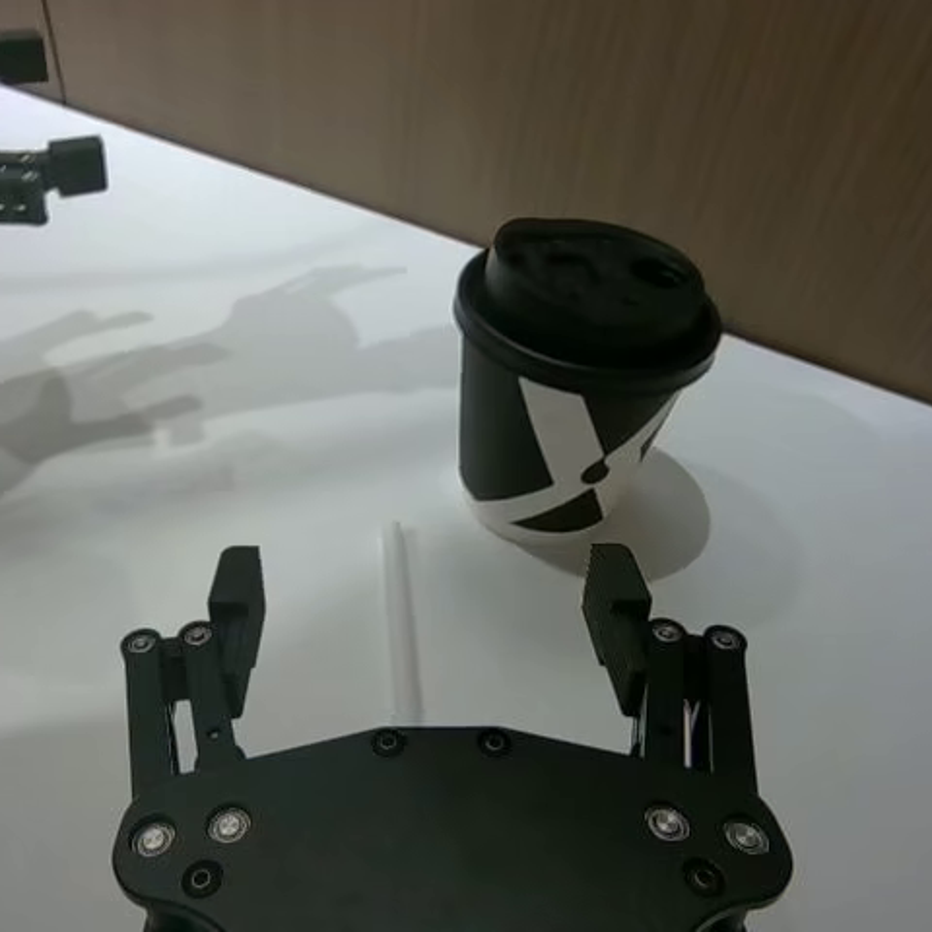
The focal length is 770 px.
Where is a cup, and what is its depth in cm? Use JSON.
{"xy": [587, 319], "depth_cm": 23.5}
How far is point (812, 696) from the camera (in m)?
0.271
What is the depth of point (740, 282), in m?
0.411
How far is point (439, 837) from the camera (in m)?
0.104
